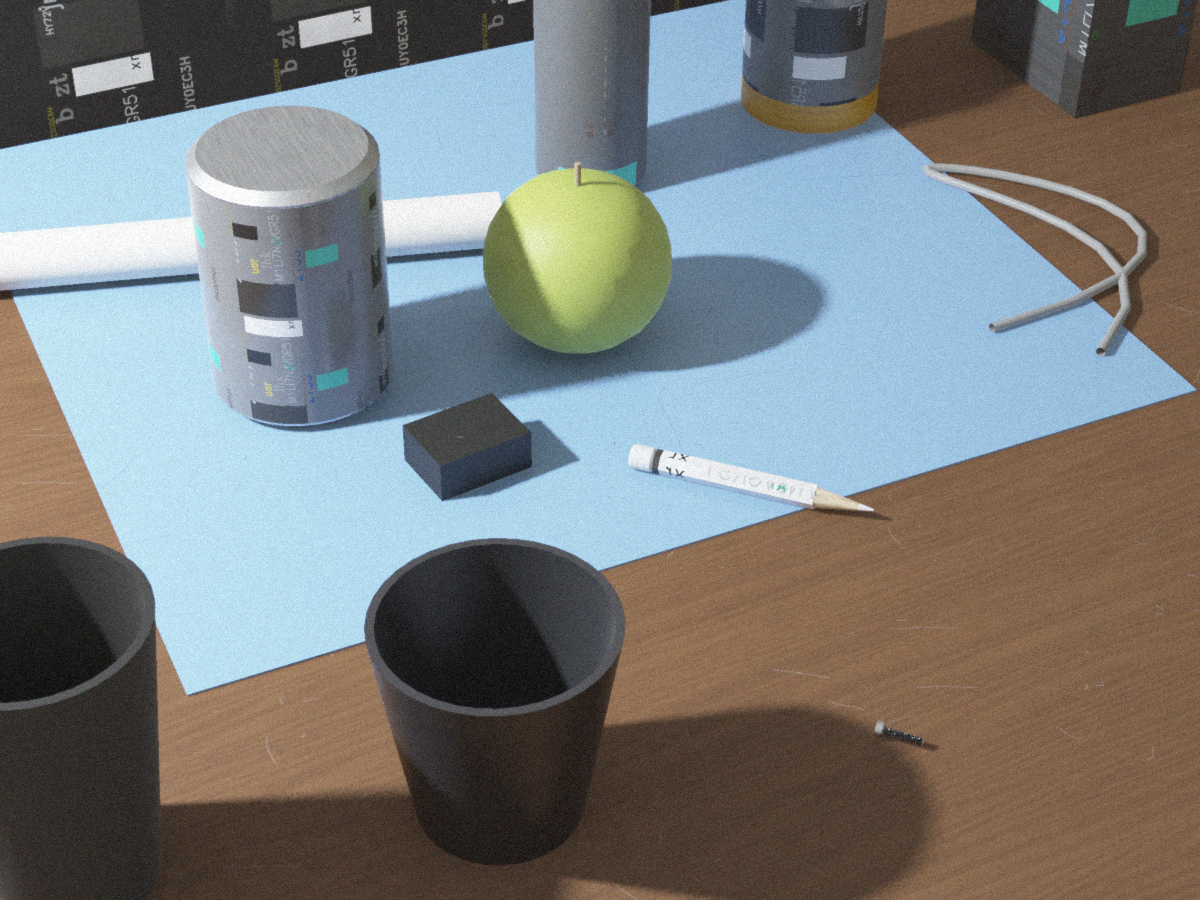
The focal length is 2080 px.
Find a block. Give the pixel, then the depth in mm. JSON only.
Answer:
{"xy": [467, 446], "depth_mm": 802}

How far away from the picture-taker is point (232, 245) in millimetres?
785

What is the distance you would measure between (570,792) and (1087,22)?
21.39 inches

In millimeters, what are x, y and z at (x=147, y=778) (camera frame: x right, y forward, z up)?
(-135, 620, -98)

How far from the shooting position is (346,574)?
769 mm

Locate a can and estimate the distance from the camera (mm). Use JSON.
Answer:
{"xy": [292, 264], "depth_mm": 787}

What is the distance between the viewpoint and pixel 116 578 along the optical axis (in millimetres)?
617

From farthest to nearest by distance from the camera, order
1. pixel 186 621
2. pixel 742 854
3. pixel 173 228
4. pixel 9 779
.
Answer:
pixel 173 228
pixel 186 621
pixel 742 854
pixel 9 779

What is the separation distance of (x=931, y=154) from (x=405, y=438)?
1.125 feet

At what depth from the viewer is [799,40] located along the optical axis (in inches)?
39.44

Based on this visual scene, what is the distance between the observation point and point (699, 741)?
0.705 metres

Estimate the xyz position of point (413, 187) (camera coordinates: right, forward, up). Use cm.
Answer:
(-8.8, 98.7, 12.4)

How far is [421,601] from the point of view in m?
0.662

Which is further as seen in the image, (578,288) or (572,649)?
(578,288)

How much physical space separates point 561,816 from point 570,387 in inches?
9.86

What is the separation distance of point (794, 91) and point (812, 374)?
0.676 feet

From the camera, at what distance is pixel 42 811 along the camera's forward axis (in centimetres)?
59.6

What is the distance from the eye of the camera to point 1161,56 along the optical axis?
1049 mm

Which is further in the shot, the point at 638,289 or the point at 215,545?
the point at 638,289
